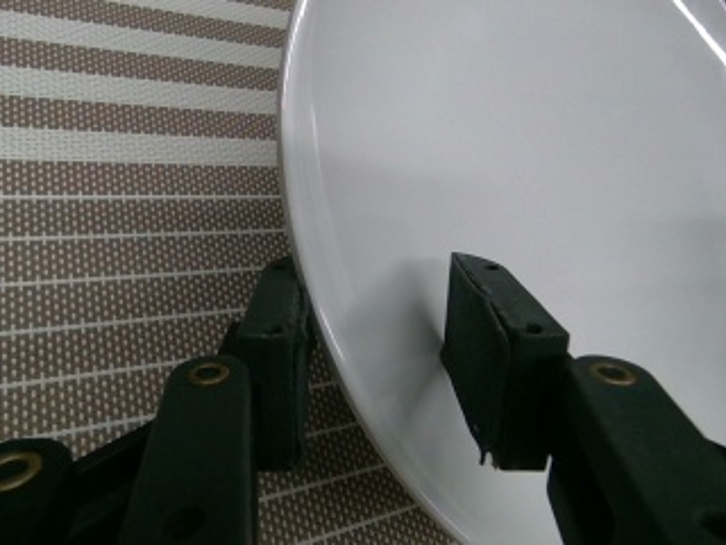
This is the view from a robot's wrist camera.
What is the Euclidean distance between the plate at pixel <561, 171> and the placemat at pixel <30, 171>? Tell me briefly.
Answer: The plate at pixel <561, 171> and the placemat at pixel <30, 171> are 5.8 inches apart.
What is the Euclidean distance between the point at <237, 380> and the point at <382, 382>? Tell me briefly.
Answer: The point at <237, 380> and the point at <382, 382> are 1.2 inches apart.
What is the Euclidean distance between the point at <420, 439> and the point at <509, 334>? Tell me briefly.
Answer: The point at <420, 439> and the point at <509, 334> are 1.1 inches apart.
